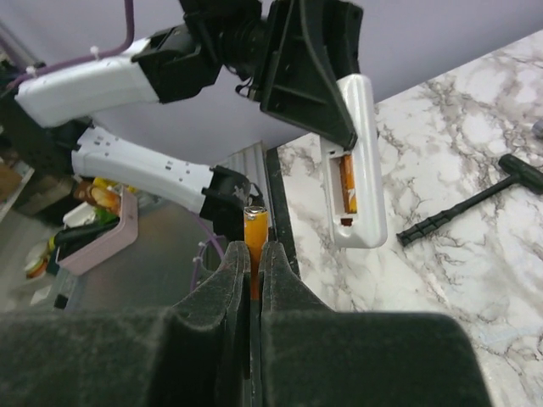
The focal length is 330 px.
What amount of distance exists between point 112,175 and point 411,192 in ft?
1.497

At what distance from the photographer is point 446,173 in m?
0.521

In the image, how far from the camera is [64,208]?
2.321 meters

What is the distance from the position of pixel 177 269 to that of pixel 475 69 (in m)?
0.702

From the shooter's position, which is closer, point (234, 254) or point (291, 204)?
point (234, 254)

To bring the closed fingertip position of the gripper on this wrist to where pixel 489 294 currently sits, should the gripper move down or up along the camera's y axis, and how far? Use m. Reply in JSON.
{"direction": "down", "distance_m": 0.085}

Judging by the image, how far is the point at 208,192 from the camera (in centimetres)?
49.1

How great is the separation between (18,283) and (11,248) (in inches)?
9.48

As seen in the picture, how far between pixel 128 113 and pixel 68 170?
0.306 m

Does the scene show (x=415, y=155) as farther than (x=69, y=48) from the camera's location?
No

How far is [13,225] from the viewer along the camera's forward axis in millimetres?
2221

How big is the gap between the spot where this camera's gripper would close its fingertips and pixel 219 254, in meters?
0.482

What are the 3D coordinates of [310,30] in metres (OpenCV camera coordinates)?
(0.027, -0.129, 0.243)

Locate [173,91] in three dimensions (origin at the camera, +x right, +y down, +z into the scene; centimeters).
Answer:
(-11.0, -12.5, 36.3)

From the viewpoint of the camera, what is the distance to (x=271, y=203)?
65.7 cm

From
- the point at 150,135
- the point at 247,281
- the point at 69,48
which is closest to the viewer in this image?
the point at 247,281

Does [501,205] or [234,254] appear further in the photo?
[501,205]

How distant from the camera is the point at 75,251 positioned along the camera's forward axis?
735 millimetres

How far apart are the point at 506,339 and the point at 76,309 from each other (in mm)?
759

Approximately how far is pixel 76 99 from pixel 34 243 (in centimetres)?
242.8

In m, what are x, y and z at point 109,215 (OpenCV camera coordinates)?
(-0.388, 0.025, 0.780)

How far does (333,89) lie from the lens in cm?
24.3

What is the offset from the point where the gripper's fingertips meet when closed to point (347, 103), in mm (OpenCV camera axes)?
(61, -96, 100)

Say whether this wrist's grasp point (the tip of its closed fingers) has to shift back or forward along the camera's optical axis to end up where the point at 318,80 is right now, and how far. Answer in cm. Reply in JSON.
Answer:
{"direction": "forward", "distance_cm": 10.1}

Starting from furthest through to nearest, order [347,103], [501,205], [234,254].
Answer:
[501,205]
[347,103]
[234,254]

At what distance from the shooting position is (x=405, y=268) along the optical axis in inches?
17.73

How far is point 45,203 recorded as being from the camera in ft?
7.401
